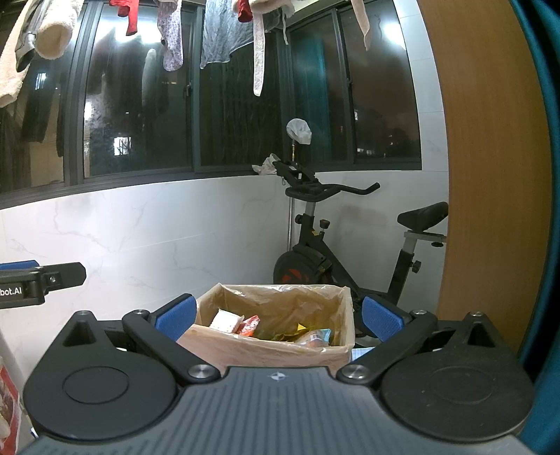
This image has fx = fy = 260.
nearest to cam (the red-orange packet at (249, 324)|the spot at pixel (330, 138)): the red-orange packet at (249, 324)
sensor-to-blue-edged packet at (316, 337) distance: 448 millimetres
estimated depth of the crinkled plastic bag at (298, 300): 546 millimetres
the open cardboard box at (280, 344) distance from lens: 349 millimetres
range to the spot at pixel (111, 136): 1186 millimetres
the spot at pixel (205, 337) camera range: 383 millimetres
